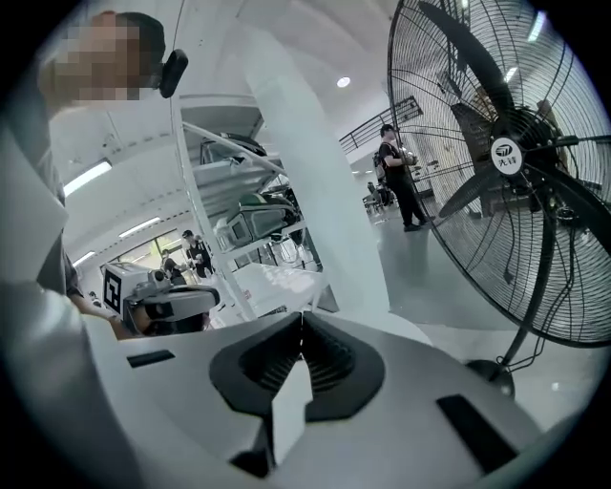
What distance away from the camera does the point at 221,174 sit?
0.679m

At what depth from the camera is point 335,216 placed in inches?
24.24

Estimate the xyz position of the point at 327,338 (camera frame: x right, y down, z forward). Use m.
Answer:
(0.012, 0.054, 0.069)

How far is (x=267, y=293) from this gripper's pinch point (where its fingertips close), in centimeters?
106.1

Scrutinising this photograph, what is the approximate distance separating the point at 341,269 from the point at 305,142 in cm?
63.0

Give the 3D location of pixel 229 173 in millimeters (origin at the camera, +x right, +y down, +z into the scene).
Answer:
(-435, -378, 723)

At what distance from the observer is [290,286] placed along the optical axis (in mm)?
1060

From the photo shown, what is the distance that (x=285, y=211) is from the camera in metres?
0.821

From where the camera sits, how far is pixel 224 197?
105.5 cm

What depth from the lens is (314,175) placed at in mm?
608

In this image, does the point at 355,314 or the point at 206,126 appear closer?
the point at 355,314

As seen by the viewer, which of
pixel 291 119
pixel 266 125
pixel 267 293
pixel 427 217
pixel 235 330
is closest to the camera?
pixel 235 330

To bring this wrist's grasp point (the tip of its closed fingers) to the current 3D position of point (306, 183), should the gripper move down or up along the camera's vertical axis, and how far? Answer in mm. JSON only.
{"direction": "up", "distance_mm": 317}

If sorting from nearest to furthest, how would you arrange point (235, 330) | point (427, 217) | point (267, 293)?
point (235, 330) → point (427, 217) → point (267, 293)

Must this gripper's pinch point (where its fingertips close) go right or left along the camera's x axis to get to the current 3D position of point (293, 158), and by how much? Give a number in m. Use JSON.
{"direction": "left", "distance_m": 0.053}

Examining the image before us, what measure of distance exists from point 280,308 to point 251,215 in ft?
1.798

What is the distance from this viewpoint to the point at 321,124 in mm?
620

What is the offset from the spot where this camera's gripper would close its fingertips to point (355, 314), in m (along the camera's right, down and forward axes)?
(0.189, 0.222, 0.371)

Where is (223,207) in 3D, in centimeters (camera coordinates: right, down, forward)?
(-79.9, -31.1, 127.6)

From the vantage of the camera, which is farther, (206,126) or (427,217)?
(206,126)

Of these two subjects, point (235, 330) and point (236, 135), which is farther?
point (236, 135)

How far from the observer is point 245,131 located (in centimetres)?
95.1

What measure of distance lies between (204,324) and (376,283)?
0.812 m

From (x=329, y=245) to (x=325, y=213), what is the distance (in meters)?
0.163

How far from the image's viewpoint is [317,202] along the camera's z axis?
655 millimetres

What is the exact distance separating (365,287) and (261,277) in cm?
117.8

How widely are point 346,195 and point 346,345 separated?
679 mm
